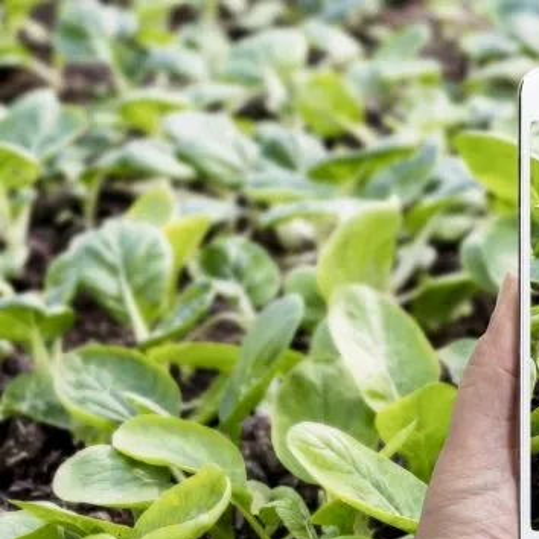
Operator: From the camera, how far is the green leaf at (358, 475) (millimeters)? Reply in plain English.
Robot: Close to 848 mm.
